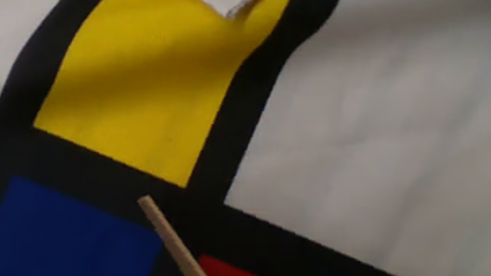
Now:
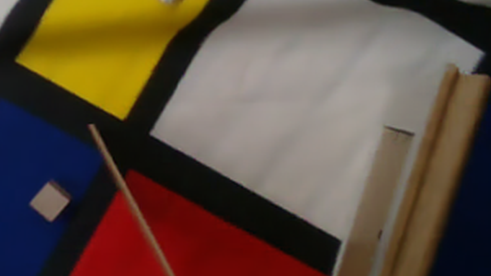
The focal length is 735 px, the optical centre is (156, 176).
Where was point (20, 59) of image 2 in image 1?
[38, 123]
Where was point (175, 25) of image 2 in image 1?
[244, 47]
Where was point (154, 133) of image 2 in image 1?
[229, 201]
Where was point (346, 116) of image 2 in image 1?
out of view
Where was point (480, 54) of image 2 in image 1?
out of view
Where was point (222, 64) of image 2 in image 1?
[311, 96]
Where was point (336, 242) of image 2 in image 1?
out of view
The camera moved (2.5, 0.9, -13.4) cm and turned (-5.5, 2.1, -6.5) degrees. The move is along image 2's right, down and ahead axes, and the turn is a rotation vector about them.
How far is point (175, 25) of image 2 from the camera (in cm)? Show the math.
In image 1: (244, 47)
Lens distortion: small
With the camera's turn undone = (244, 47) rotated by (5.5, -2.1, 6.5) degrees = (237, -17)
Parallax in x = 237 - 175 = 62 px
Pixels from centre = 237 - 156 = 81 px
Depth = (focal length * move right - pixels from centre * move ahead) / parallax = (735 * 2.5 - 81 * (-13.4)) / 62 = (1837.5 - (-1085.4)) / 62 = 2922.9 / 62 = 47.1 cm
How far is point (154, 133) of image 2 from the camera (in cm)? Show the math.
In image 1: (229, 201)
Lens distortion: small
With the camera's turn undone = (229, 201) rotated by (5.5, -2.1, 6.5) degrees = (203, 137)
Parallax in x = 203 - 154 = 49 px
Pixels from centre = 203 - 156 = 47 px
Depth = (focal length * move right - pixels from centre * move ahead) / parallax = (735 * 2.5 - 47 * (-13.4)) / 49 = (1837.5 - (-629.8)) / 49 = 2467.3 / 49 = 50.4 cm
